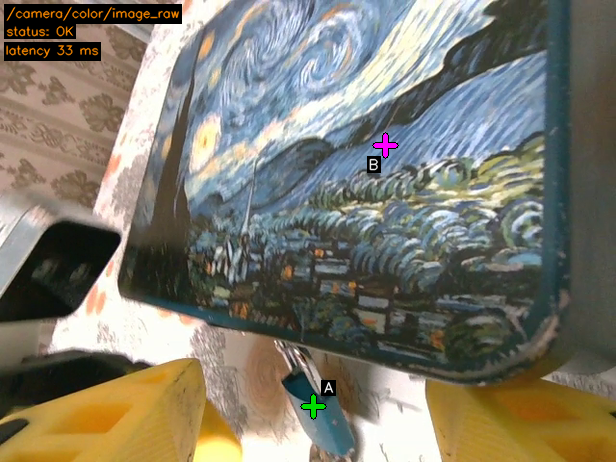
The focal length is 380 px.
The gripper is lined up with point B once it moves 0.5 inches right and 2.2 inches up.
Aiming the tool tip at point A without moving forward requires 0.0 inches left and 1.3 inches down.
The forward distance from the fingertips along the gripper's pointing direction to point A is 0.7 inches.
